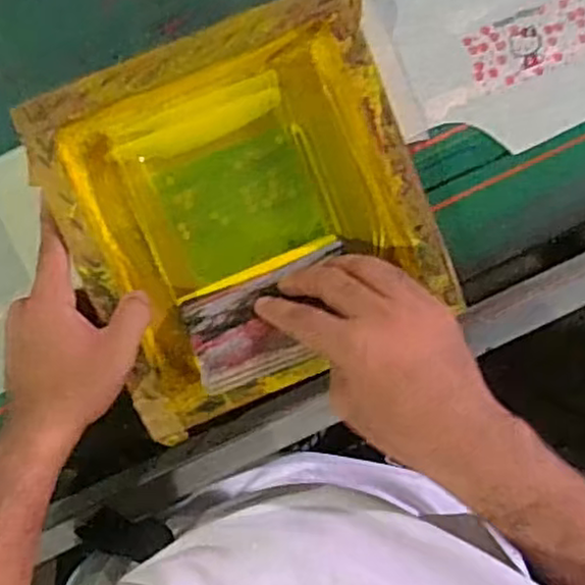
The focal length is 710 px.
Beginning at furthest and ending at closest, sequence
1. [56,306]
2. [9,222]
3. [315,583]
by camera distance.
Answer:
[9,222] > [56,306] > [315,583]

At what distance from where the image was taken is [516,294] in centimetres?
58.3

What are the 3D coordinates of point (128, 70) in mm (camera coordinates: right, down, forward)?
(-108, -146, 467)

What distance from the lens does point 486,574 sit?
35.7 cm

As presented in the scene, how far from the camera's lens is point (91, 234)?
0.480 meters

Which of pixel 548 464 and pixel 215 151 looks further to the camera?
pixel 215 151

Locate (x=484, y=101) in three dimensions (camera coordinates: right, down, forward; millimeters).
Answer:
(145, -144, 541)

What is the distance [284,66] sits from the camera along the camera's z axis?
1.713 feet

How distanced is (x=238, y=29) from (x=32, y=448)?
0.303m

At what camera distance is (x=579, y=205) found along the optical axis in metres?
0.578

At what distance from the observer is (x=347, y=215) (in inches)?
20.97

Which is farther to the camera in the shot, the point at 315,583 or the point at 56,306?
the point at 56,306

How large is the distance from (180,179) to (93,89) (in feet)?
0.299

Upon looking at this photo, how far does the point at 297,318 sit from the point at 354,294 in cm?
3.7

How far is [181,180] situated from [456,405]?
0.857ft

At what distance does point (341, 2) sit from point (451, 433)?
29.2 centimetres

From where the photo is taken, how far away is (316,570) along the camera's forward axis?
34.8 centimetres

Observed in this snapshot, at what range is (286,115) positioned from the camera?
1.719 ft

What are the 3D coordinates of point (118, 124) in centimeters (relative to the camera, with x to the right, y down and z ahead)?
(-12.5, -12.1, 50.8)

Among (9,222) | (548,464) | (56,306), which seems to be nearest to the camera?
(548,464)

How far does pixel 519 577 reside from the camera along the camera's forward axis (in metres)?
0.358

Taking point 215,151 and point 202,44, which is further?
point 215,151

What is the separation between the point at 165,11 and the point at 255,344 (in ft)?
0.848
